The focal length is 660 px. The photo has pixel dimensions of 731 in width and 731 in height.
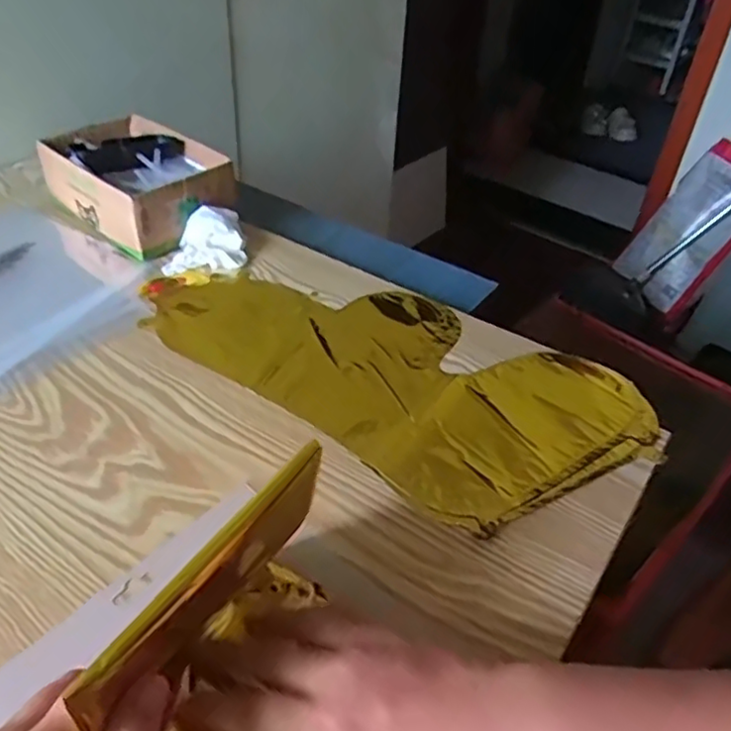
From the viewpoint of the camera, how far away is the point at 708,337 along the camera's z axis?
1.868 meters

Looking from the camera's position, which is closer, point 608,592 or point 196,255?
point 196,255

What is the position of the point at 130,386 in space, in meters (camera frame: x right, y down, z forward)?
(-0.187, 0.017, 0.522)

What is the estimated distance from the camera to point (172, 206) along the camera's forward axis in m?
0.661

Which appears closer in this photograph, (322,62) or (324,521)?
(324,521)

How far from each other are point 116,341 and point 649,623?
2.061 feet

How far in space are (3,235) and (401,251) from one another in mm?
419

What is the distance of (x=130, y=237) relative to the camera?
653 mm

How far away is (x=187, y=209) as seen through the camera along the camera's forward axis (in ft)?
2.212

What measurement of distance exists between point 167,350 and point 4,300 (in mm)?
171

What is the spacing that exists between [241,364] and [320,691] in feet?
1.017

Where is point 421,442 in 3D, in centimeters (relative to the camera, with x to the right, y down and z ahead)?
(4.1, 5.6, 48.1)

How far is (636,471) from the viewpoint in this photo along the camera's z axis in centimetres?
47.6

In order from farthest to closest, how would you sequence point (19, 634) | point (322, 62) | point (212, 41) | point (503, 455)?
point (322, 62) → point (212, 41) → point (503, 455) → point (19, 634)

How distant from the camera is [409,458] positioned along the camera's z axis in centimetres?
47.1

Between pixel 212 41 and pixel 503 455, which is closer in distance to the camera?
pixel 503 455

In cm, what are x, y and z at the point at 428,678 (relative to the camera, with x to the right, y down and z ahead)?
(2.8, 13.9, 29.2)

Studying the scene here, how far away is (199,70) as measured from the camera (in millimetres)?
1052

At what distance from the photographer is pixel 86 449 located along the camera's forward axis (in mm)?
471

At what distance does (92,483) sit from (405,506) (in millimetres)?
213

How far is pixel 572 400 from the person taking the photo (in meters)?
0.525

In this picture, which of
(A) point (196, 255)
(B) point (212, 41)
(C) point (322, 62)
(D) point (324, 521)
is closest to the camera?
(D) point (324, 521)

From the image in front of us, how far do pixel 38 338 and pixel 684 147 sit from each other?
224.1 centimetres
